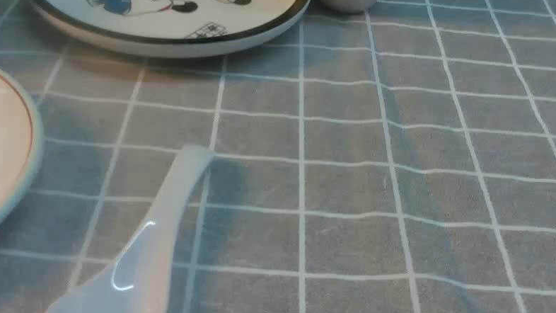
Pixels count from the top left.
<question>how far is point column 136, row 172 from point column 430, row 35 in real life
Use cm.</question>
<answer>roughly 25.5cm</answer>
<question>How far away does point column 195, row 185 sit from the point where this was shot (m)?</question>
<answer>roughly 0.321m</answer>
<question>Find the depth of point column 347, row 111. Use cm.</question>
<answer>roughly 38.8cm</answer>
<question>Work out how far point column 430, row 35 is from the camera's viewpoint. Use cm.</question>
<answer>roughly 47.5cm</answer>
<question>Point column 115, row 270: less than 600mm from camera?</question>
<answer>yep</answer>
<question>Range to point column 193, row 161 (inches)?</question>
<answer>roughly 13.1in</answer>
